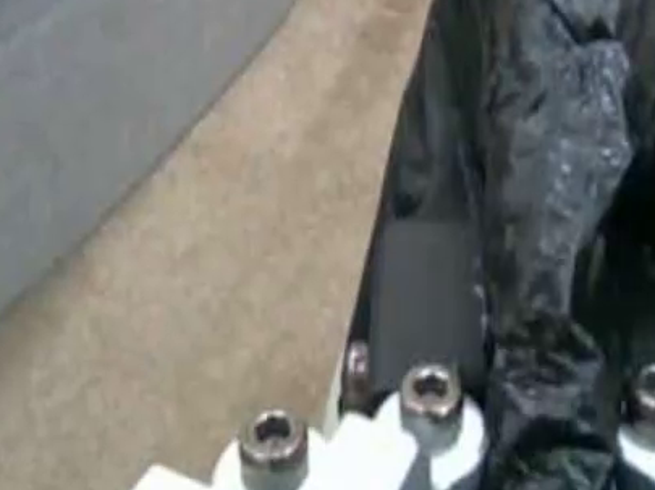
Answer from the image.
### Is the spot at <36, 338> less than 50 inches from the camera? Write 1 for yes and 0 for no.
1

### Is the spot at <198, 416> less than 16 inches from the camera? Write 1 for yes and 0 for no.
0

### Is the spot at <594, 139> less than 8 inches from the camera? Write 1 for yes and 0 for no.
1

### Is the spot at <523, 233> less than 2 inches from the camera? Write 1 for yes and 0 for no.
0

### Is the spot at <112, 193> less than 60 inches from the camera? Write 1 for yes and 0 for no.
1

### Is the spot at <118, 337> less than 40 inches from the camera? Write 1 for yes and 0 for no.
1

### What is the distance between the spot at <118, 337> and the spot at <523, 233>, measured point to point in inches?
21.8 inches.

